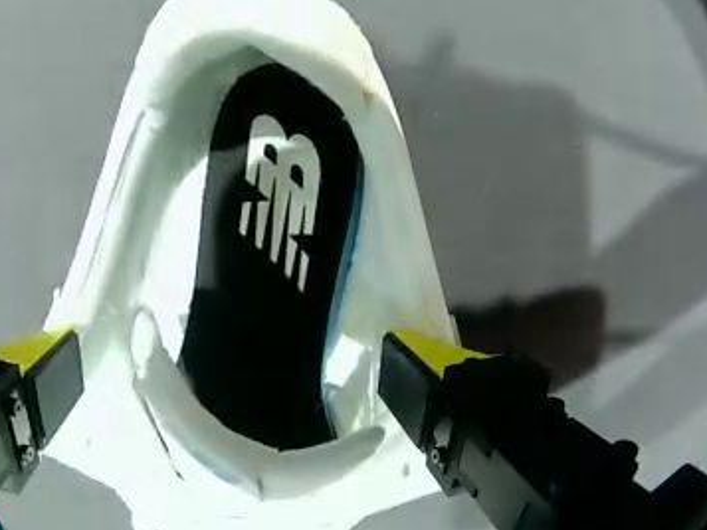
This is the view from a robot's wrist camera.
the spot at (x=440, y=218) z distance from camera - 20.3 cm
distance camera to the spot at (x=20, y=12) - 13.7 cm
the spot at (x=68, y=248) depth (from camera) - 17.4 cm
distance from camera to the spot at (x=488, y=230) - 20.9 cm
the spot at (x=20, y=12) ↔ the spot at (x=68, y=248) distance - 13.4 cm
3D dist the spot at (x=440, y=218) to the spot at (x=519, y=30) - 11.1 cm
